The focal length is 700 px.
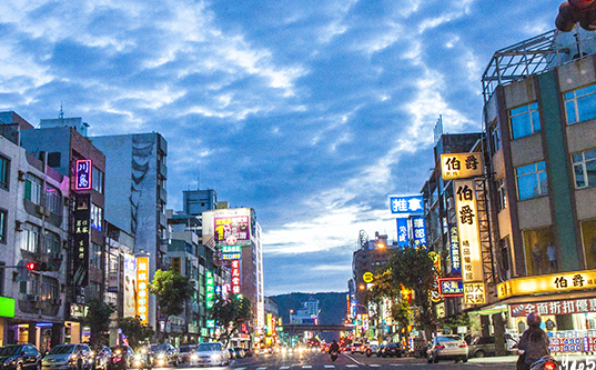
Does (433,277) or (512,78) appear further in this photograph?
(433,277)

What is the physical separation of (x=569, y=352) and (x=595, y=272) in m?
4.24

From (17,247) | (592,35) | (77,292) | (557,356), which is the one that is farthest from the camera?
(77,292)

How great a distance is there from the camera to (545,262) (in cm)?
3925

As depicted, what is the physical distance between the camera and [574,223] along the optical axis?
1484 inches

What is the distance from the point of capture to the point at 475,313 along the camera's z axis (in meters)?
62.7

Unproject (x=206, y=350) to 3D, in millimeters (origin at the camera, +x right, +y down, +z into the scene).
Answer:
(-5469, 9912, 42113)

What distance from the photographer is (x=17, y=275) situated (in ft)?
166

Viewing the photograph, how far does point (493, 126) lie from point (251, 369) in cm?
2171

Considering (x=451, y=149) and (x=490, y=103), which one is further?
(x=451, y=149)

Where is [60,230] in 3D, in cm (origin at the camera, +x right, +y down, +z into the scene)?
(-2042, 391, 5973)

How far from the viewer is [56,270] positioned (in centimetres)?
5805

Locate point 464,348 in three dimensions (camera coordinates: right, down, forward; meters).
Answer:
(9.21, 9.03, 39.43)

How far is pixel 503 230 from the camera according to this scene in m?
43.1

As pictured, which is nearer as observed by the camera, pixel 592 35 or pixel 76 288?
pixel 592 35

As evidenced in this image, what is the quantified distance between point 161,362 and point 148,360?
2.34m

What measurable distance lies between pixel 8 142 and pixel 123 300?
27656mm

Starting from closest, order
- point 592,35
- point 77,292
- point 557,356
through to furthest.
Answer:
point 557,356 < point 592,35 < point 77,292

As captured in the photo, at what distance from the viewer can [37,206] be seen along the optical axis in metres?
54.5

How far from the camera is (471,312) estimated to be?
62.3 meters

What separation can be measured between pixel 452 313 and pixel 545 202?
3736 cm

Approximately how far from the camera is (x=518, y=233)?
40.4 m

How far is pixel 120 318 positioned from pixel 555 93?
50.2 m
